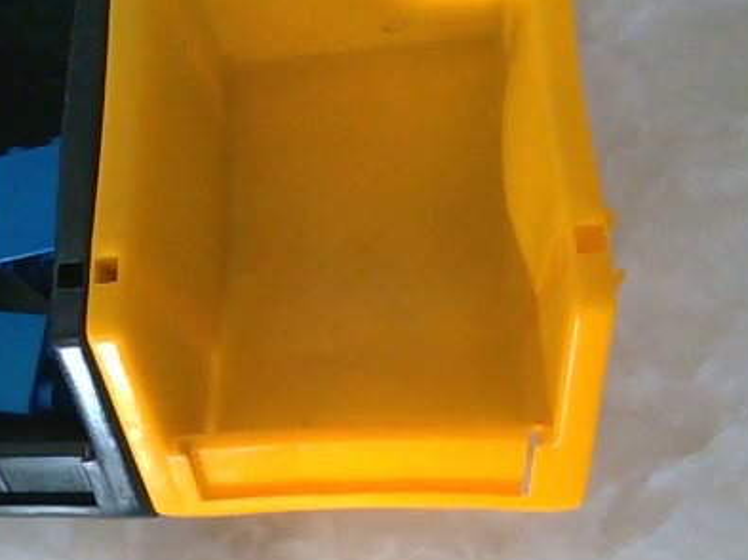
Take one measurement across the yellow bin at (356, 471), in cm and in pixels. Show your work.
Physical size ≈ 12.2 cm
Edge pixels: (98, 217), (611, 217)
Size in pixels = 611 - 98 = 513 px
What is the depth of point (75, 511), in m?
0.220
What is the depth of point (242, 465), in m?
0.205
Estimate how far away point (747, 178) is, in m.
0.242
